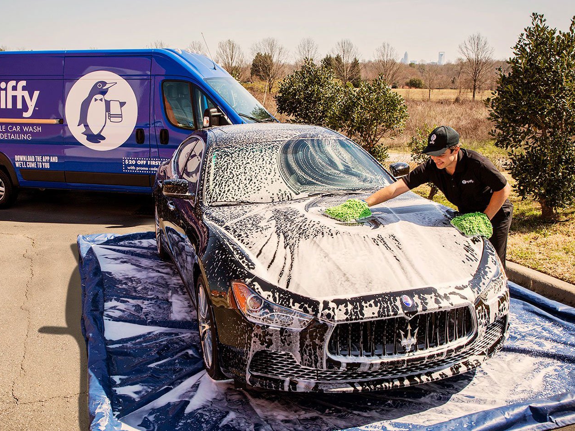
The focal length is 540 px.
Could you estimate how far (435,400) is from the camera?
3.41m

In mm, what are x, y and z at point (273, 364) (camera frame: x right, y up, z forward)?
(-79, -829, 3021)

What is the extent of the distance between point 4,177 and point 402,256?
762 cm

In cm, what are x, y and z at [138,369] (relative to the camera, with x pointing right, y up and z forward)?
(-103, -107, 369)

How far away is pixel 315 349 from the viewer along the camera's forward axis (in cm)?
295

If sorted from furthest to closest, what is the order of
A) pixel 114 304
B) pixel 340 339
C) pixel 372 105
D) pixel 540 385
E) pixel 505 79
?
pixel 372 105
pixel 505 79
pixel 114 304
pixel 540 385
pixel 340 339

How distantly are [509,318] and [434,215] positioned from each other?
969 millimetres

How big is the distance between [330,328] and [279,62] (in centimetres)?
3552

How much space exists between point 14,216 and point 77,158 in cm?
141

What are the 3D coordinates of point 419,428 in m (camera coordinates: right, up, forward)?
(0.74, -1.19, 3.09)

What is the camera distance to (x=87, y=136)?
8.25 m

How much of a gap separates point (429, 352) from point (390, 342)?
9.3 inches

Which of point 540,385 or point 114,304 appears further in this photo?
point 114,304

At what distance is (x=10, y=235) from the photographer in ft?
24.0

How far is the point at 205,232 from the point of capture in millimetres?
3815

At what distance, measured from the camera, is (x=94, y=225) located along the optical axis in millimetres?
7928

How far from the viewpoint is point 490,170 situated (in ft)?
13.8

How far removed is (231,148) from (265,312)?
2.04m

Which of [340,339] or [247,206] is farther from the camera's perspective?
[247,206]

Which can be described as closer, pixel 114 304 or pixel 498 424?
pixel 498 424

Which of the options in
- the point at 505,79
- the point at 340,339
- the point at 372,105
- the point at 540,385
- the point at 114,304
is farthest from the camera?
the point at 372,105

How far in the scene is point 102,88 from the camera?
8.17 metres

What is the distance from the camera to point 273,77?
116 feet
